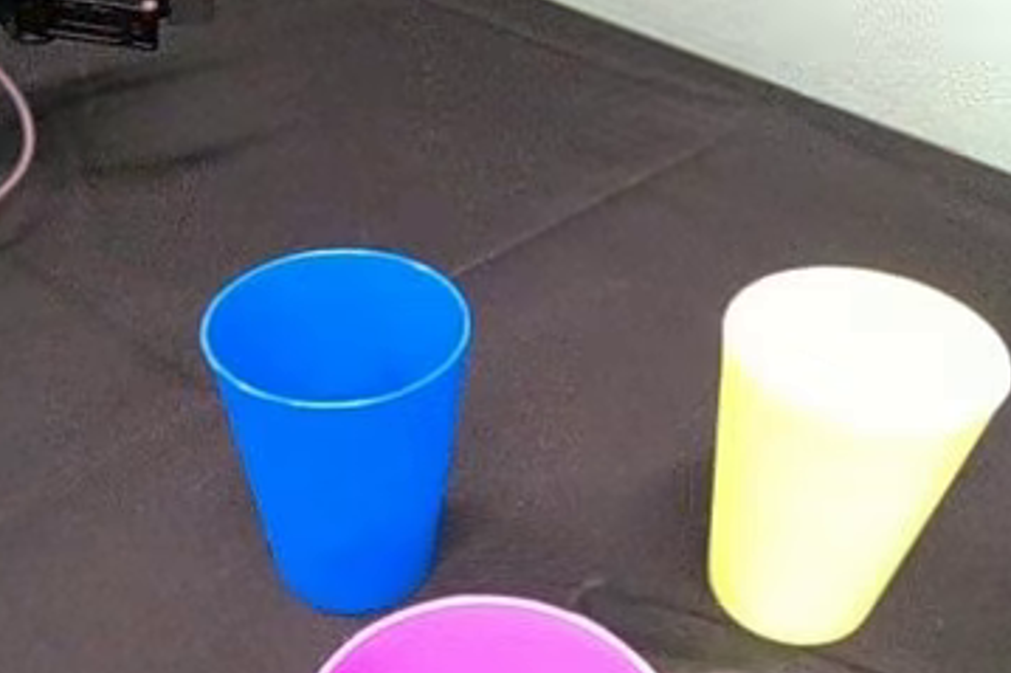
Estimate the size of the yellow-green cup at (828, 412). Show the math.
Real span ~ 9.3 cm
Endpoints: (715, 594), (911, 281)
Span in pixels = sqrt((911 - 715)**2 + (594 - 281)**2) = 369 px
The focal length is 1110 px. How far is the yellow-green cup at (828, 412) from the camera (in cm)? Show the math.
Depth = focal length * real span / span in pixels = 1110 * 9.3 / 369 = 28.0 cm
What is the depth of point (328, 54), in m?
0.582
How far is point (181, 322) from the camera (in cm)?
40.5
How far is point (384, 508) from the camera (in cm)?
27.0
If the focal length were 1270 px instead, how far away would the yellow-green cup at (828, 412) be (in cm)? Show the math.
Depth = focal length * real span / span in pixels = 1270 * 9.3 / 369 = 32.0 cm
